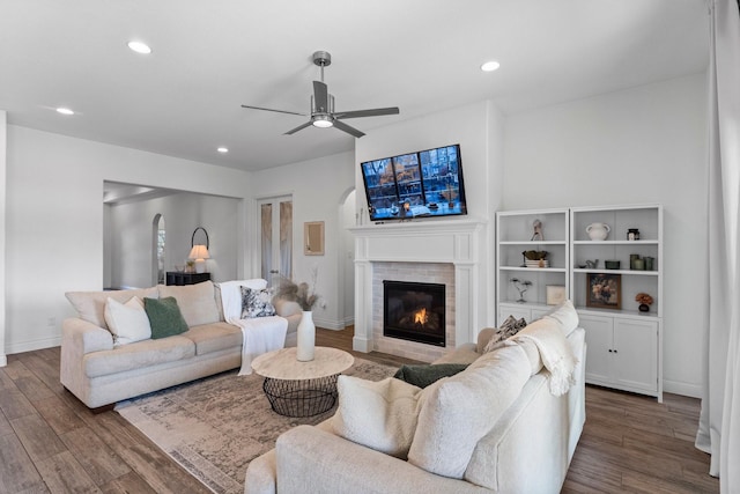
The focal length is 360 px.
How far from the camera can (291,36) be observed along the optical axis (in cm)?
262

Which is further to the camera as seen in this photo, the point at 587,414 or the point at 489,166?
the point at 489,166

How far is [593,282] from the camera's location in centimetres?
371

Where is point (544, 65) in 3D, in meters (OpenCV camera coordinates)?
(1.48, -1.54, 3.08)

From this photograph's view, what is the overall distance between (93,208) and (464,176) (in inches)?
203

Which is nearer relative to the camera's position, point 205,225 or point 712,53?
point 712,53

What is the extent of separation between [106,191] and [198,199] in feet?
11.1

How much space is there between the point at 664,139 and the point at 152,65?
15.2 feet

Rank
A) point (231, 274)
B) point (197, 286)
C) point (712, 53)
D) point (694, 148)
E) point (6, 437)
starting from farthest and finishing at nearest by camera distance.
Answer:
point (231, 274) > point (197, 286) > point (694, 148) > point (6, 437) > point (712, 53)

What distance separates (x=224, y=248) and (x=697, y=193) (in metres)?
7.54

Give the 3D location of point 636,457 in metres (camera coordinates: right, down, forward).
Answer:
(1.73, 1.37, 2.36)

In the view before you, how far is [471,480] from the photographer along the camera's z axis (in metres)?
1.10

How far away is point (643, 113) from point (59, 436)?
219 inches

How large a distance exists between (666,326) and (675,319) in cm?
10

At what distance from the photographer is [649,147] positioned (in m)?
3.47

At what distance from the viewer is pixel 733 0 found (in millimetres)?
1910

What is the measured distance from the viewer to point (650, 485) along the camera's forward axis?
209 centimetres

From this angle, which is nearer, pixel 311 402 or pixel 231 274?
pixel 311 402

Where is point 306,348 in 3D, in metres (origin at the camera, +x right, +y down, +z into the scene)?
(-0.52, 0.83, 2.97)

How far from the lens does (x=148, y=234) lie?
31.9 ft

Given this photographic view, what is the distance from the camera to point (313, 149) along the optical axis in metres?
5.69

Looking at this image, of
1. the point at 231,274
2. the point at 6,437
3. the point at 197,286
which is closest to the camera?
the point at 6,437

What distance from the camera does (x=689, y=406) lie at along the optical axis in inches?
121
